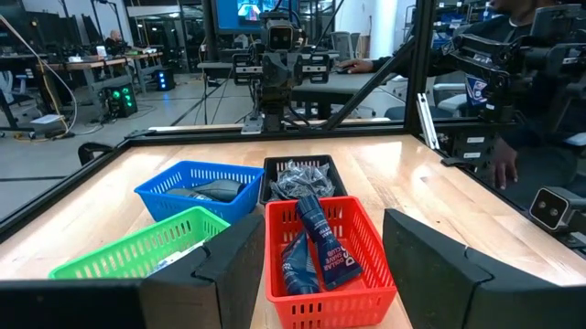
Is the spot at 426,175 in front of the spot at 455,249, as seen from the camera?
Answer:
No
Work out how far the spot at 282,260 is from the camera's viewpoint. Measure in inches. Just the number.
Answer:
13.1
For this image, determine the depth of the spot at 278,197. Measure in inches. Just the number.
Answer:
16.4
